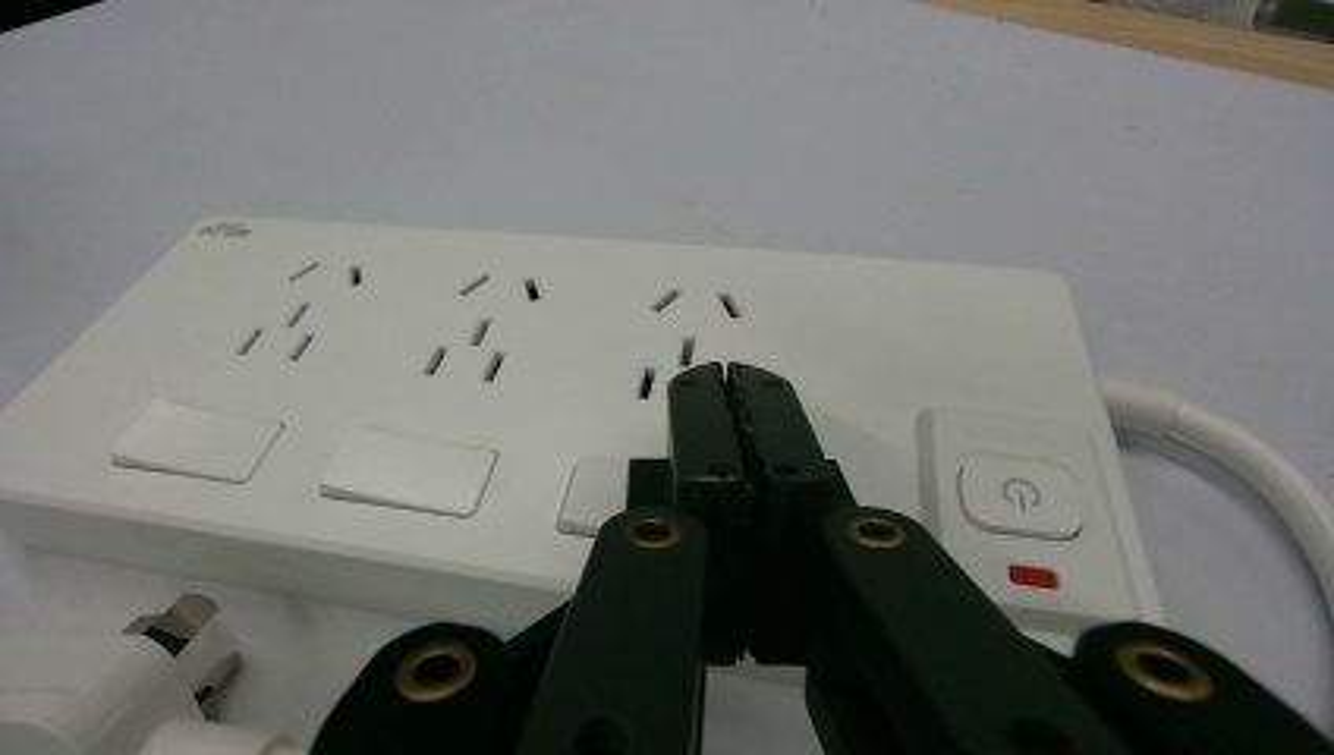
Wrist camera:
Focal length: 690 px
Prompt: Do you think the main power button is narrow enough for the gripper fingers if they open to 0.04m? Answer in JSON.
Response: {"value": true}

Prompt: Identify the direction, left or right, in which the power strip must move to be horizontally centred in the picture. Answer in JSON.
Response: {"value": "right"}

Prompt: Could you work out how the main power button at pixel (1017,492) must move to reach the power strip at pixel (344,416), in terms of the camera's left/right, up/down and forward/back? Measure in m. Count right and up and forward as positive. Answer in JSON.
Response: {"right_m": -0.117, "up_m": 0.011, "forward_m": 0.023}

